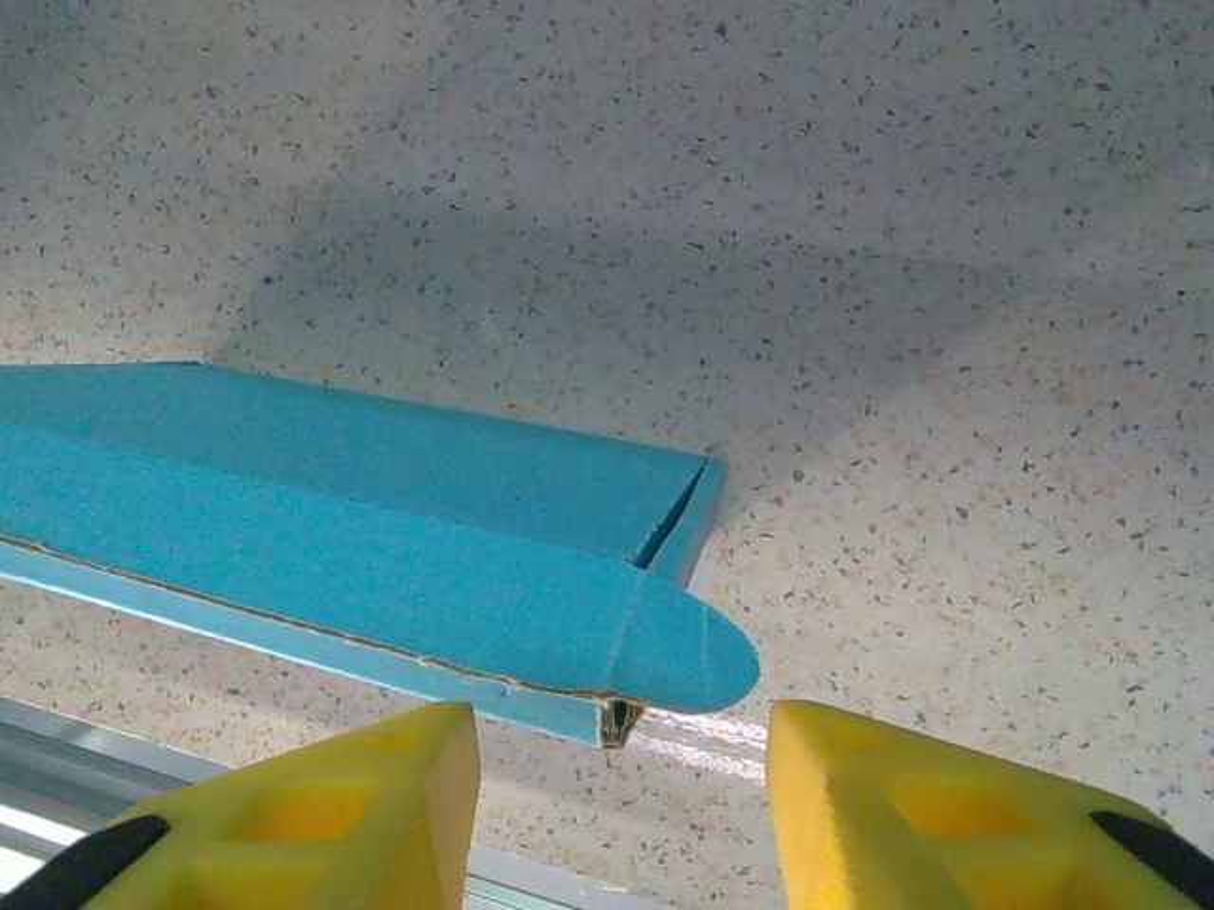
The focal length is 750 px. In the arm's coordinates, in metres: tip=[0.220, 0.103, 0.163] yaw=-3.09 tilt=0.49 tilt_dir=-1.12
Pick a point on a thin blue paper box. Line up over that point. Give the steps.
Thin blue paper box: pixel (496, 564)
Going straight down, the gripper lands at: (637, 707)
Error right in the picture ≈ -0.026 m
Error up in the picture ≈ 0.017 m
Picture right, in the arm's axes = (cos(yaw), sin(yaw)) = (cos(-3.09), sin(-3.09)) = (-0.999, -0.052)
Picture up, in the arm's axes = (-sin(yaw), cos(yaw)) = (0.052, -0.999)
Move = error right * picture right + error up * picture up = -0.026 * (-0.999, -0.052) + 0.017 * (0.052, -0.999) = (0.027, -0.016) m
Target = tip + move = (0.220, 0.103) + (0.027, -0.016) = (0.247, 0.087) m
Distance to move = sqrt(0.027^2 + (-0.016)^2) = 0.031 m
Lined up already (within 0.02 m)? 0.031 >= 0.02, so no
